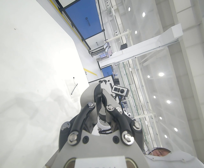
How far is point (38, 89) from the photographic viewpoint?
207mm

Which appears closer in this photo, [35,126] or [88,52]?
[35,126]

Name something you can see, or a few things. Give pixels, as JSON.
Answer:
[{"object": "tie", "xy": [103, 81]}]

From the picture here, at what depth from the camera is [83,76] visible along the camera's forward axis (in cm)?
52.0

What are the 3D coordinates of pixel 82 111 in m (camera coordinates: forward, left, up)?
(0.083, 0.021, -0.030)

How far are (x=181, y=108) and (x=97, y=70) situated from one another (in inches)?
148.85

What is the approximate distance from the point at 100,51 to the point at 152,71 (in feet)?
9.478

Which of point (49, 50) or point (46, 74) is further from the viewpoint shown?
point (49, 50)

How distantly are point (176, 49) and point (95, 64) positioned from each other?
3101 millimetres

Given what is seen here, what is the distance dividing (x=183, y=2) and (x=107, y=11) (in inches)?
121.19

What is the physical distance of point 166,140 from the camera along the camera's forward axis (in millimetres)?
3794

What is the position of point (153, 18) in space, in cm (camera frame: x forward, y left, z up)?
(296.4, -221.4, 281.5)

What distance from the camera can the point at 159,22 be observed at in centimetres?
283.8

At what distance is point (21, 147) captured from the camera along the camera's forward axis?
0.144 metres

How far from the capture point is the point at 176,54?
8.897 feet

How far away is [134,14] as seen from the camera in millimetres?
3582

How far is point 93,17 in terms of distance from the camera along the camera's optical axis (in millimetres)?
1721

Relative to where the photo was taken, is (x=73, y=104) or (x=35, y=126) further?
(x=73, y=104)
